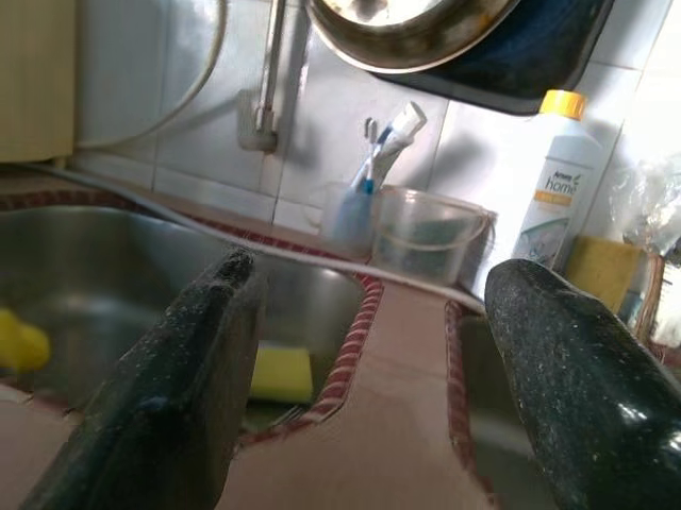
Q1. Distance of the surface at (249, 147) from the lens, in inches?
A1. 20.1

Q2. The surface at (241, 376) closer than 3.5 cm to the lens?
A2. no

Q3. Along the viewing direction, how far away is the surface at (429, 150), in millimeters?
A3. 537

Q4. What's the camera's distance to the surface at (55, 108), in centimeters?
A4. 55.8

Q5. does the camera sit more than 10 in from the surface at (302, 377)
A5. yes

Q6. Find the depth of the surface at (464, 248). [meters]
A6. 0.454

